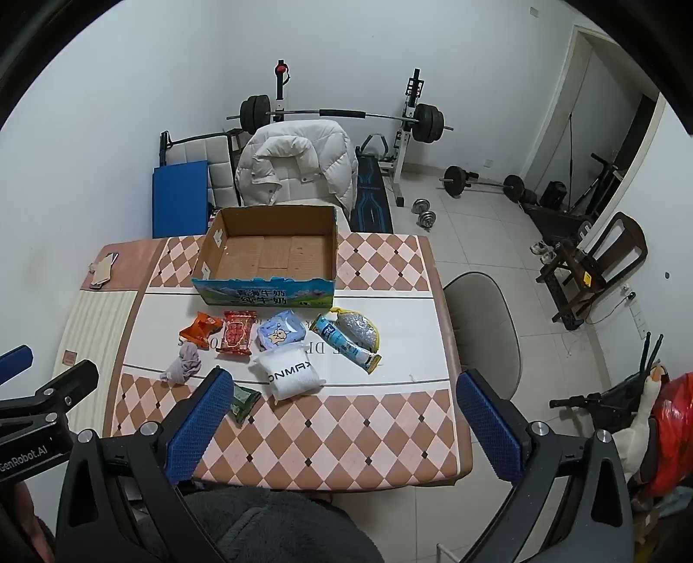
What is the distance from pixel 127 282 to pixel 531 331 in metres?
2.069

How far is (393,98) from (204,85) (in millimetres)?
1437

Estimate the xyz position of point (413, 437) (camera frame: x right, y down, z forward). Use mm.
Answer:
(140, 290, 473)

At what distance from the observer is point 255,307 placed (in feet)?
2.003

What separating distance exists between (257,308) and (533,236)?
2481 mm

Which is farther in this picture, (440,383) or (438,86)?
(438,86)

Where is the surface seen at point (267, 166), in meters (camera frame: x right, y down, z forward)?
(-0.350, -0.580, 1.083)

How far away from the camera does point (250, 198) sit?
120.3cm

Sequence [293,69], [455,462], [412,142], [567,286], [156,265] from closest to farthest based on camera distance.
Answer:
[455,462]
[156,265]
[293,69]
[567,286]
[412,142]

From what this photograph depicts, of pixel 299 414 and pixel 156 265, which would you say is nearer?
pixel 299 414

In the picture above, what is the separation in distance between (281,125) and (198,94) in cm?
77.9

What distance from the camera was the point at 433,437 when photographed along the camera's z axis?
0.474 m

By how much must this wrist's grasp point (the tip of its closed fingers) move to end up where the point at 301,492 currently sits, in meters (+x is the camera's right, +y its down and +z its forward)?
(-0.083, 0.343, 0.273)

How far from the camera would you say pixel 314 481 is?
0.412 metres

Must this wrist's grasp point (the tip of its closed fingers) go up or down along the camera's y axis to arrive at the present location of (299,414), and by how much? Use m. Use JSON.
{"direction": "down", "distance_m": 0.203}

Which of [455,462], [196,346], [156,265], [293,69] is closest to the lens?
[455,462]

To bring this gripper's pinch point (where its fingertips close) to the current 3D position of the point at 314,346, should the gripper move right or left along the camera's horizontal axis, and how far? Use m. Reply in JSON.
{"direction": "left", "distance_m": 0.065}

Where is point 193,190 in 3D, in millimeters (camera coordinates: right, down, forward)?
(-696, -476, 1029)

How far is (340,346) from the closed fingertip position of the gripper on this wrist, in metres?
0.446

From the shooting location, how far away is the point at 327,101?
1724mm

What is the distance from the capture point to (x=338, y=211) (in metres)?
1.270

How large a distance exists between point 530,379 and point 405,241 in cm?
122.1

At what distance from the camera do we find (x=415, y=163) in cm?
224.3

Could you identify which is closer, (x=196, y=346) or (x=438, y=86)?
(x=196, y=346)

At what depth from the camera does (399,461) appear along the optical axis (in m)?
0.444

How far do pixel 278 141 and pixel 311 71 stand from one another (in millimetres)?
1127

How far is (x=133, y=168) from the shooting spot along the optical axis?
78.0 centimetres
